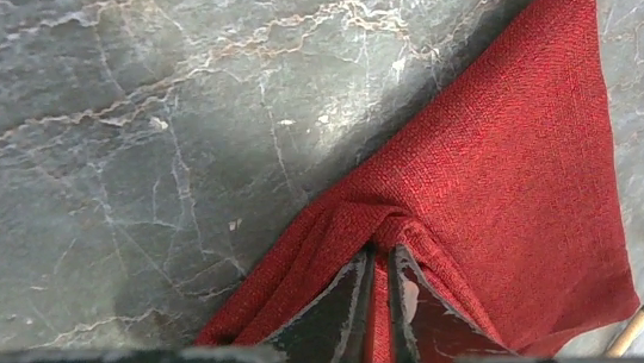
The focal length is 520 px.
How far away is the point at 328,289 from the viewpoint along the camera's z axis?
0.345ft

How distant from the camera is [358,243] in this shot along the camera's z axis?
0.142 m

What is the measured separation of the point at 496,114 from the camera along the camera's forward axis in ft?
0.517

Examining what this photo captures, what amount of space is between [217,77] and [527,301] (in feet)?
0.666

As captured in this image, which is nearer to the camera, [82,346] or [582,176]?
[82,346]

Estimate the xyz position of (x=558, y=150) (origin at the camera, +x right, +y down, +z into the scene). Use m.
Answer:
(0.093, -0.012, 0.192)

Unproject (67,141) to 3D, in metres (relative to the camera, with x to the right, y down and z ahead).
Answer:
(-0.047, -0.008, 0.102)

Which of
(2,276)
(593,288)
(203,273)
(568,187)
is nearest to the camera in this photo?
(2,276)

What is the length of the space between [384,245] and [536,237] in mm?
106

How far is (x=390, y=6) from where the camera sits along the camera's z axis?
12.9 cm

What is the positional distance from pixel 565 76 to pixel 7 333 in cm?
17.1

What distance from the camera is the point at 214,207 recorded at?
0.415ft

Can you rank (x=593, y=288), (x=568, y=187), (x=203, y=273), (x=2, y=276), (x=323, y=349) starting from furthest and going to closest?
(x=593, y=288)
(x=568, y=187)
(x=203, y=273)
(x=2, y=276)
(x=323, y=349)

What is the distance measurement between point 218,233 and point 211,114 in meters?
0.031

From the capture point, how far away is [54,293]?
114 mm

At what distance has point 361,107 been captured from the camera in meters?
0.138

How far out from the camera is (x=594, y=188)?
0.731 ft

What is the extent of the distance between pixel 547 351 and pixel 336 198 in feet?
0.735

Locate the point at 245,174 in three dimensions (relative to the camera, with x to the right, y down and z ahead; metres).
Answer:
(-0.018, -0.002, 0.127)

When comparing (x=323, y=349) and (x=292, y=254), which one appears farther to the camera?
(x=292, y=254)

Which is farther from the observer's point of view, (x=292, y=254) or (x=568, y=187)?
(x=568, y=187)

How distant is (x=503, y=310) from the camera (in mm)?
236
